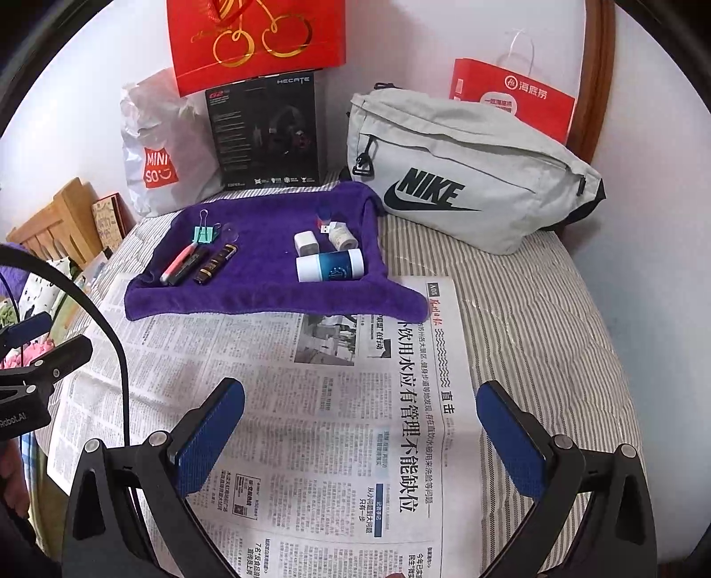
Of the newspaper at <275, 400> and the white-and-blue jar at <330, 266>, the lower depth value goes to the newspaper.
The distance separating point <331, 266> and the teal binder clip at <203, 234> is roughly 24 centimeters.
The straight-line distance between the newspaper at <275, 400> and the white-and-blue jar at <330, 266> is 15 centimeters.
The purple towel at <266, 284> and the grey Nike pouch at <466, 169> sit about 29 centimeters from each other.
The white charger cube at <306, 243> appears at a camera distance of 33 centimeters.
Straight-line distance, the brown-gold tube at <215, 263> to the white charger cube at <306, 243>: 13 centimeters.
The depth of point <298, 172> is 48 centimeters.
